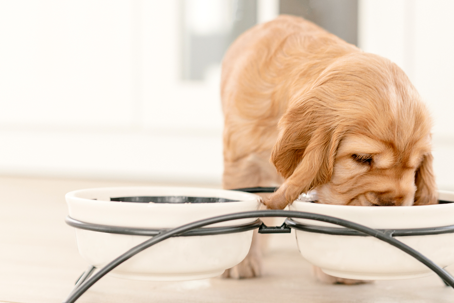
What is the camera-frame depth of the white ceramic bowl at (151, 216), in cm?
98.5
